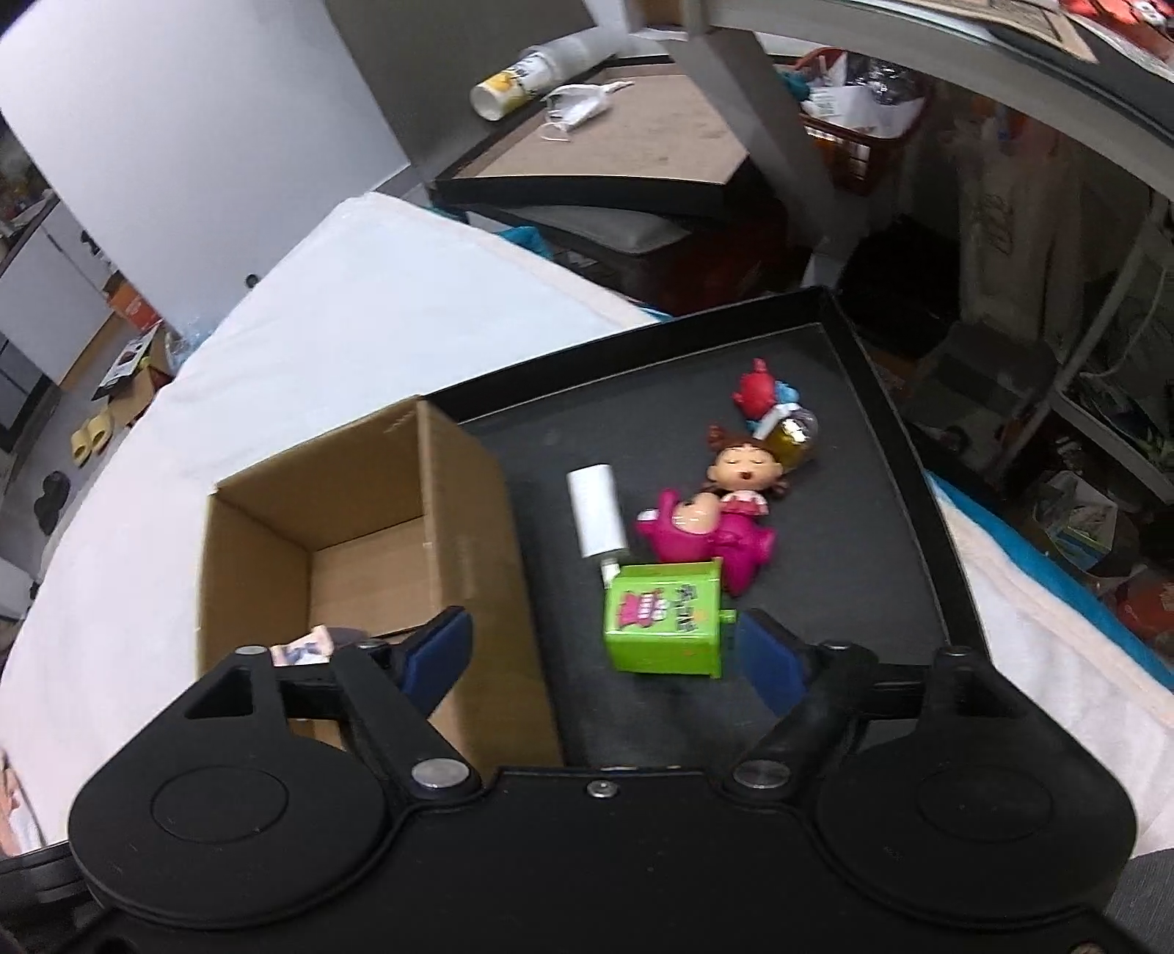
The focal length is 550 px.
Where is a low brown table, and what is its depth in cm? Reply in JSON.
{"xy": [624, 140], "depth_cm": 51.6}
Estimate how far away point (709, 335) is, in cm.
31.2
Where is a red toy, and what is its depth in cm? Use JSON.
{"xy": [756, 386], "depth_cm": 27.8}
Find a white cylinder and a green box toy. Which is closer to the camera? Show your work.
White cylinder: pixel (596, 512), depth ≈ 25.8 cm
Green box toy: pixel (665, 621), depth ≈ 21.8 cm
Compare the depths: 21.8 < 25.8
Closer: green box toy
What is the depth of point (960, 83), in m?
0.13
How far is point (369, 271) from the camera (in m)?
0.47
